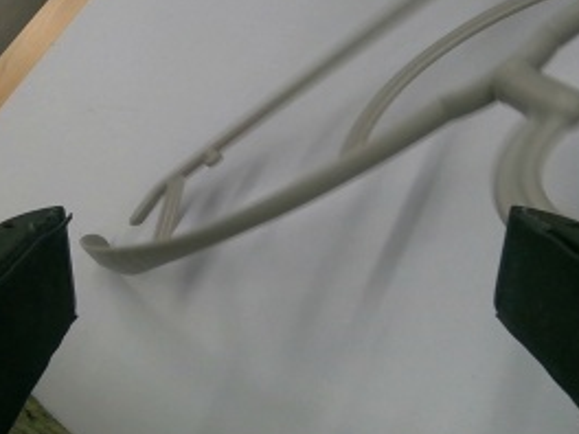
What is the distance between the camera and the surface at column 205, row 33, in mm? 352 mm, roughly.
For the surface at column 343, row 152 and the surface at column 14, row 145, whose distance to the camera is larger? The farther one is the surface at column 14, row 145.
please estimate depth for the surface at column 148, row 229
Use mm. Somewhere near 284 mm.
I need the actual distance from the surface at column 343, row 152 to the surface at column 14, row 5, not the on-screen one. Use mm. About 1845 mm.
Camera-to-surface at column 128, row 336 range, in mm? Its depth is about 254 mm.
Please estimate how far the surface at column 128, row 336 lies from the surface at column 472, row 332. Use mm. I get 171 mm.
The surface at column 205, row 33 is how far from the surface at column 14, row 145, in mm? Somewhere around 173 mm.
